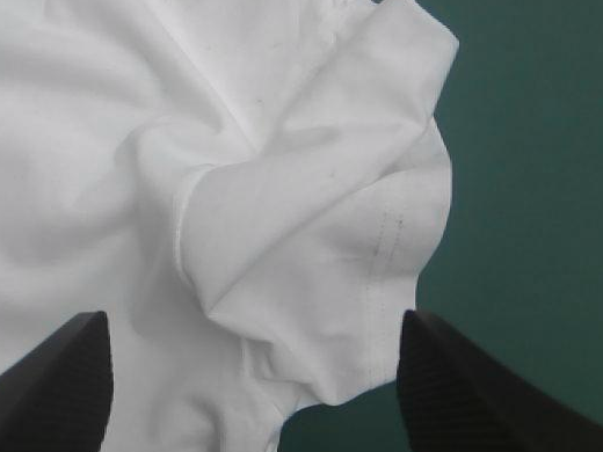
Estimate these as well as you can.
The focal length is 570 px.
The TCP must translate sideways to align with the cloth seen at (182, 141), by 2.9 centimeters to the left.
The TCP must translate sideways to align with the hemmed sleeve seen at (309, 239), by 2.2 centimeters to the right.
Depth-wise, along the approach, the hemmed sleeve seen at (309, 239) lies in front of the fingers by 9.2 centimeters.
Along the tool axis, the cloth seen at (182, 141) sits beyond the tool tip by 13.8 centimeters.
